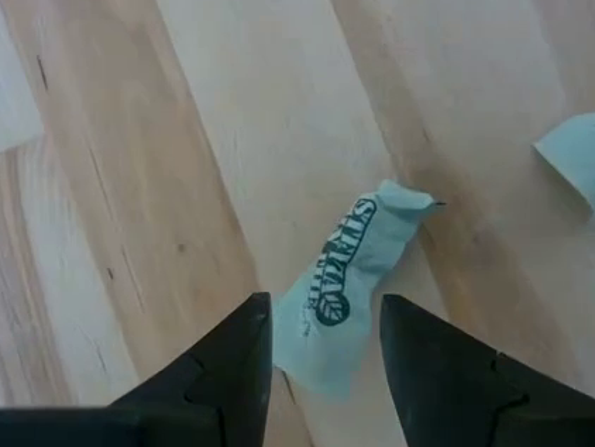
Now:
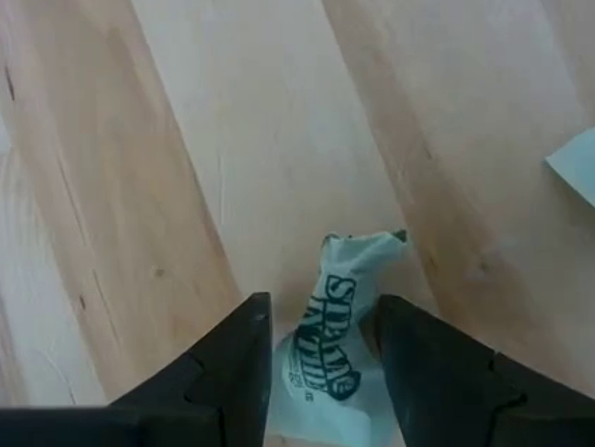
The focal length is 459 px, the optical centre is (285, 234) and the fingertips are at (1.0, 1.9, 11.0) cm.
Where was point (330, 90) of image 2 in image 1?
[337, 81]
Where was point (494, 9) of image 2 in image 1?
[487, 7]
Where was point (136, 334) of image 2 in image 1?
[159, 304]
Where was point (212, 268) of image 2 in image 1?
[229, 244]
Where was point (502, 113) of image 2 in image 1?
[494, 102]
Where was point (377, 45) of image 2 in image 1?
[380, 41]
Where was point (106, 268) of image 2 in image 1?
[133, 244]
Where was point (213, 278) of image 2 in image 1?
[231, 253]
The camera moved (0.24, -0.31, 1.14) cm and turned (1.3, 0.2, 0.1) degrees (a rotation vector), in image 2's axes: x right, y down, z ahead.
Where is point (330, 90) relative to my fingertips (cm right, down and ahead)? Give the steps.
Match in image 1: (337, 81)
Lens distortion: small
Without the rotation = (337, 81) rotated by (-1.3, -0.2, -0.1) degrees = (335, 92)
Disparity in x = 335 - 330 = 5 px, too small to triangulate
Estimated depth ~ 10.9 cm
Right of the camera = (x - centre x) * depth / focal length = (330 - 285) * 10.9 / 459 = 1.1 cm
Down from the camera = (y - centre y) * depth / focal length = (90 - 234) * 10.9 / 459 = -3.4 cm
Offset = (right, down, depth) - fingertips = (1.1, -3.4, 10.9) - (1.0, 1.9, 11.0) = (0.1, -5.3, -0.1) cm
Between the fingers? no
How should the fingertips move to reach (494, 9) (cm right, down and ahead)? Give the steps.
Match in image 1: (487, 7)
Lens distortion: small
Without the rotation = (487, 7) rotated by (-1.3, -0.2, -0.1) degrees = (483, 20)
Disparity in x = 483 - 494 = -11 px
Pixels from centre = 483 - 285 = 198 px
Depth = (focal length * move right - pixels from centre * move ahead) / disparity = (459 * 0.24 - 198 * 1.14) / (-11) = (110.16 - 225.72) / (-11) = -115.56 / (-11) = 10.5 cm
Right of the camera = (x - centre x) * depth / focal length = (494 - 285) * 10.5 / 459 = 4.8 cm
Down from the camera = (y - centre y) * depth / focal length = (9 - 234) * 10.5 / 459 = -5.1 cm
Offset = (right, down, depth) - fingertips = (4.8, -5.1, 10.5) - (1.0, 1.9, 11.0) = (3.8, -7.0, -0.5) cm
Between the fingers? no
